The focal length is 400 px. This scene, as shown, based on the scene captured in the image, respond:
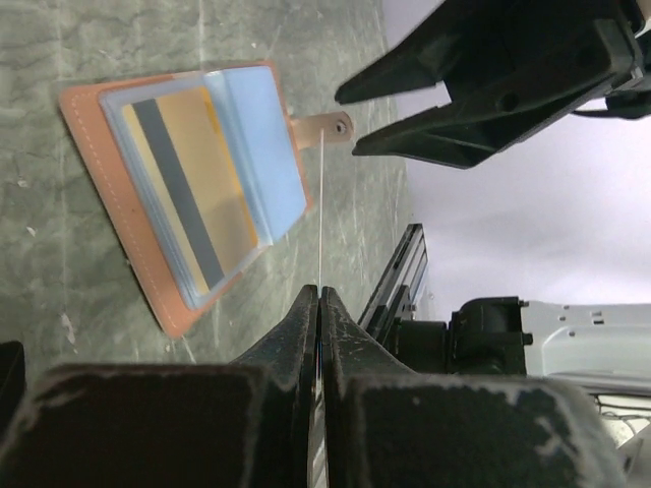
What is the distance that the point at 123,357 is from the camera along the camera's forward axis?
0.156m

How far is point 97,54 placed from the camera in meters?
0.151

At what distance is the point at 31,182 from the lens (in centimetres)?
12.8

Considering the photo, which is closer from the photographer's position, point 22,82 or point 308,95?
point 22,82

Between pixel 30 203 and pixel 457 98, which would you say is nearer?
pixel 30 203

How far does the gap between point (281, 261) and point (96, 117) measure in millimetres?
149

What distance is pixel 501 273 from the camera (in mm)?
706

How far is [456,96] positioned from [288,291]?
160 mm

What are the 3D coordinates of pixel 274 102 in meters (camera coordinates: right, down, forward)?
(-0.032, -0.091, 0.251)

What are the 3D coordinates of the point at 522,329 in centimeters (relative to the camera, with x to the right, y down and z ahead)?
(19.8, 8.4, 39.7)

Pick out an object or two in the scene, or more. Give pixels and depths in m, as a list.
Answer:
- gold card (188, 173): 0.177 m

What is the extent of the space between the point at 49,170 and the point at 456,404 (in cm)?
15.0

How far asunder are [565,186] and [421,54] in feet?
1.688

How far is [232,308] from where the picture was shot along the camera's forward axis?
0.717ft

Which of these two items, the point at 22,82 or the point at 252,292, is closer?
the point at 22,82

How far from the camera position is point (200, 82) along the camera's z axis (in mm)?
188

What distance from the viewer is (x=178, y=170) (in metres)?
0.171

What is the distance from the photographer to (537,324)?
1.297ft
